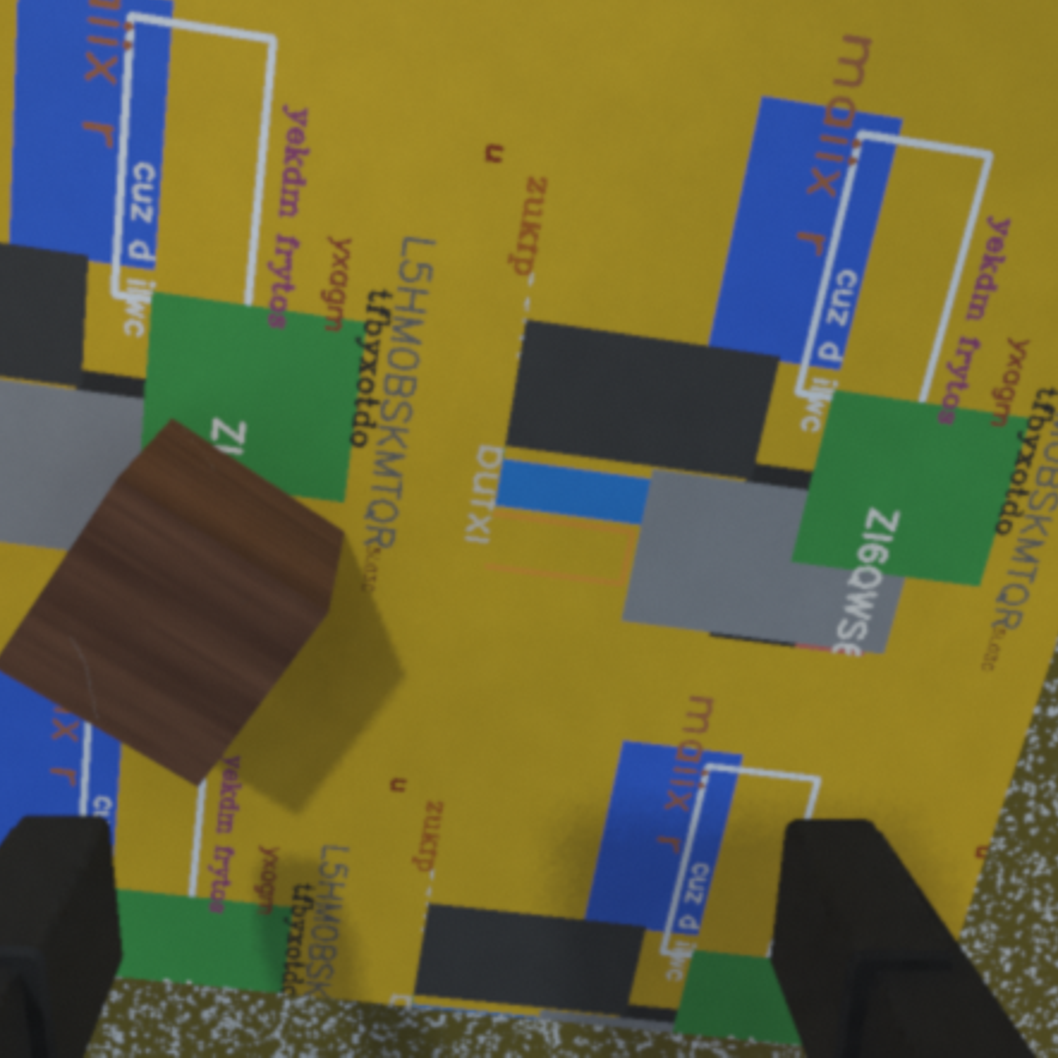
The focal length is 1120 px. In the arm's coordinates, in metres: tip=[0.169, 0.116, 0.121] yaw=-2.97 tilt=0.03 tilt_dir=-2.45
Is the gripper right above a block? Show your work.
Block: at (178, 604)
Going straight down, the gripper lands at: (440, 661)
Offset right in the picture ~ -0.029 m
Offset up in the picture ~ 0.019 m
Picture right, in the arm's axes = (cos(yaw), sin(yaw)) = (cos(-2.97), sin(-2.97)) = (-0.985, -0.171)
Picture up, in the arm's axes = (-sin(yaw), cos(yaw)) = (0.171, -0.985)
Move = offset right * picture right + offset up * picture up = -0.029 * (-0.985, -0.171) + 0.019 * (0.171, -0.985) = (0.032, -0.014) m
Target = tip + move = (0.169, 0.116) + (0.032, -0.014) = (0.201, 0.102) m
Length of the move = sqrt(0.032**2 + (-0.014)**2) = 0.035 m
Lined up (within 0.02 m)? 0.035 >= 0.02, so no
